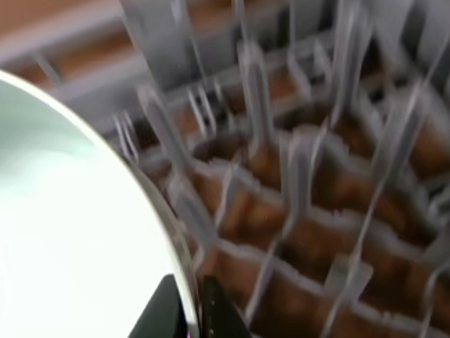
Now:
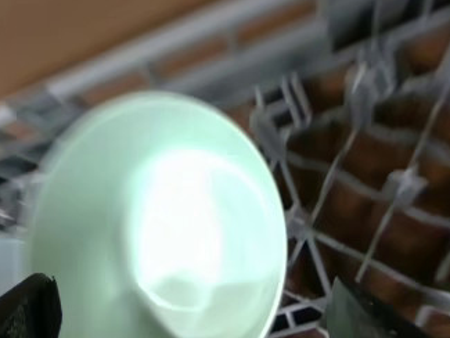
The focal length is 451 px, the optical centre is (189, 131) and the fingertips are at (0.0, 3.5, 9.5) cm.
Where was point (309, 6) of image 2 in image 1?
[121, 39]
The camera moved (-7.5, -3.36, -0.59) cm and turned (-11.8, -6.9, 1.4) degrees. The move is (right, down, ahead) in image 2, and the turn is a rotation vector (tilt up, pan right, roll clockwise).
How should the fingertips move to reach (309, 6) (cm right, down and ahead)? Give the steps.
Match in image 1: (121, 39)
Lens distortion: small
Corrected for the turn = (121, 39) rotated by (11.8, 6.9, -1.4) degrees = (170, -61)
Parallax in x = 170 - 309 = -139 px
Pixels from centre = 170 - 189 = -19 px
Depth = (focal length * move right - pixels from centre * move ahead) / parallax = (451 * (-7.5) - (-19) * (-0.59)) / (-139) = (-3382.5 - 11.21) / (-139) = -3393.71 / (-139) = 24.4 cm
Right of the camera = (x - centre x) * depth / focal length = (309 - 189) * 24.4 / 451 = 6.5 cm
Down from the camera = (y - centre y) * depth / focal length = (6 - 131) * 24.4 / 451 = -6.8 cm
Offset = (right, down, depth) - fingertips = (6.5, -6.8, 24.4) - (0.0, 3.5, 9.5) = (6.5, -10.3, 14.9) cm
Would the fingertips close on that exact spot? no
